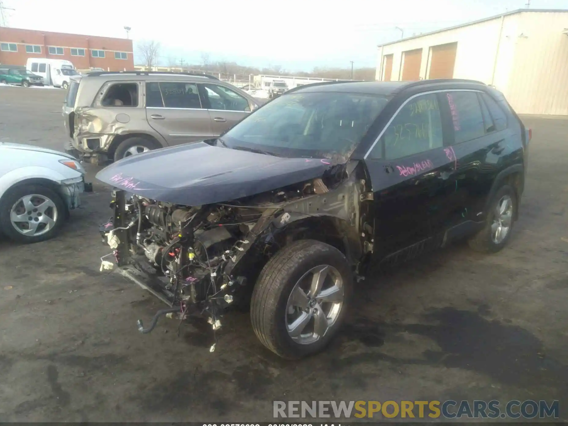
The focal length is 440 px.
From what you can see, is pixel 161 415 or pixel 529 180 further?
pixel 529 180

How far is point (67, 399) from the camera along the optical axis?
8.87ft

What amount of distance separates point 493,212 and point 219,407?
3.59 meters

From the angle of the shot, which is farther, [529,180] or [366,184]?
[529,180]

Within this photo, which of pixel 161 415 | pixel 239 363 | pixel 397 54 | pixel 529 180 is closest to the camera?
pixel 161 415

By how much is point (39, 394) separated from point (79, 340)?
591 millimetres

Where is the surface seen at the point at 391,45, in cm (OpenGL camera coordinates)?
(956, 1490, -3912)

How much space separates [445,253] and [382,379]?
2572 mm

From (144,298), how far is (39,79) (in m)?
38.9

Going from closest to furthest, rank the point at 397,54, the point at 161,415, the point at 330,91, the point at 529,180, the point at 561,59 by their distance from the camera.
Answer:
the point at 161,415, the point at 330,91, the point at 529,180, the point at 561,59, the point at 397,54

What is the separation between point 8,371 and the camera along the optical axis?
2.94 metres

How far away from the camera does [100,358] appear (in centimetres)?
310

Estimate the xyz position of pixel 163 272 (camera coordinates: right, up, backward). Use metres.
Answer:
(-0.90, -0.44, -3.26)

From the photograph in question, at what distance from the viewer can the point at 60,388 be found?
9.16 ft

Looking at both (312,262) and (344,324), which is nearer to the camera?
(312,262)

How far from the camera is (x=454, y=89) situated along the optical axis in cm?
429

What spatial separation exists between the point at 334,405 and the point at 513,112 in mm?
4142

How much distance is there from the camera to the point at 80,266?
457 cm

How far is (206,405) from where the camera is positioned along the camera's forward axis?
2.68 m

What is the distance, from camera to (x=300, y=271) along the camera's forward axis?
2.92 meters

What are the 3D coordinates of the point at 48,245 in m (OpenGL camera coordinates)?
(-2.74, -0.37, -5.08)

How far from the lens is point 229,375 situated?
116 inches

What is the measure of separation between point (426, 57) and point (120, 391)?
34.2 metres
